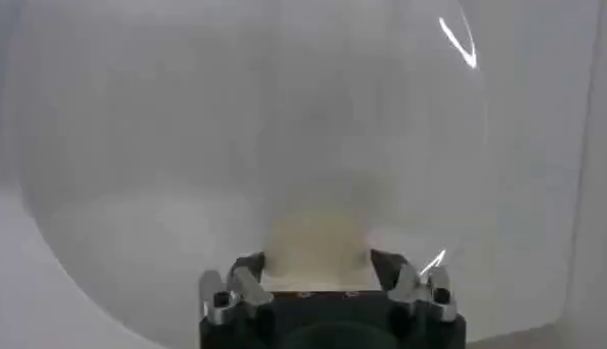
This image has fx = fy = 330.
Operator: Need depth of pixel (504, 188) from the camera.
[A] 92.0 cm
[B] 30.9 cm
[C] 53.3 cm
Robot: B
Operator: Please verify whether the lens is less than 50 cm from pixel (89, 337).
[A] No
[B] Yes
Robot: B
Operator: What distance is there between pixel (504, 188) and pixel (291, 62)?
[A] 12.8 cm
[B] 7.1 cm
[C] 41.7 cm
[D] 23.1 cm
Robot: D
